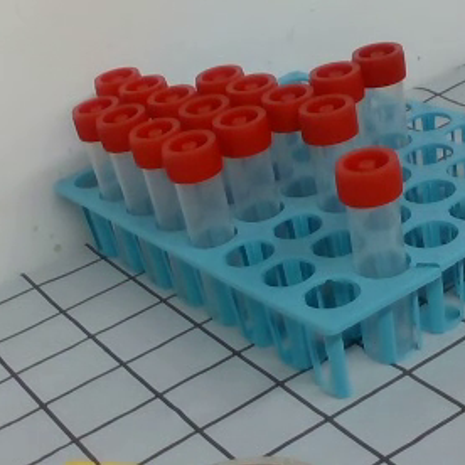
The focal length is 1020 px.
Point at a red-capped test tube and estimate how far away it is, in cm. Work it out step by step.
Location: (381, 61)
Edge pixels: (377, 45), (389, 135)
Apparent span = sqrt((389 - 377)^2 + (135 - 45)^2) = 91 px
True span: about 5.0 cm
Depth = focal length * true span / apparent span = 1020 * 5.0 / 91 = 56.0 cm
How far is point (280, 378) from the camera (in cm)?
51.7
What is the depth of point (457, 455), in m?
0.44
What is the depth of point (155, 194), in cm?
54.8
